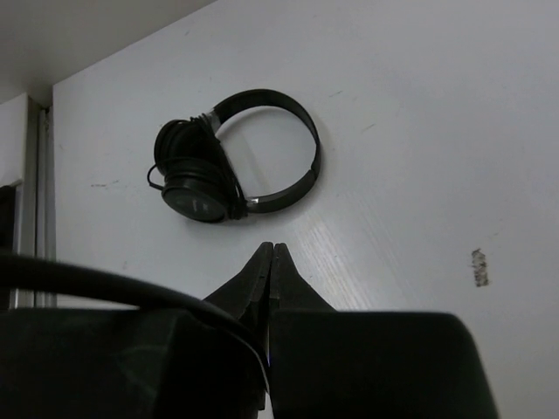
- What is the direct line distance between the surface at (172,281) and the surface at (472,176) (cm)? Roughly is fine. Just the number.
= 30
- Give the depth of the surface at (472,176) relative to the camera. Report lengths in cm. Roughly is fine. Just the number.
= 31
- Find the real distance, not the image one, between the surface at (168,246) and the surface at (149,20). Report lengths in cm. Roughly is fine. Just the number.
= 40
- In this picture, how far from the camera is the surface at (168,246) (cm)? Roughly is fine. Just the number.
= 36
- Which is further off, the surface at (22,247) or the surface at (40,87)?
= surface at (40,87)
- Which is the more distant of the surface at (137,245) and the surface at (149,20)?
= surface at (149,20)
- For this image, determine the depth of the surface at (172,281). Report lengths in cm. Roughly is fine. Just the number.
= 34
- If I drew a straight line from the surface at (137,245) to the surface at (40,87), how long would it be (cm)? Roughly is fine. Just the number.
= 39
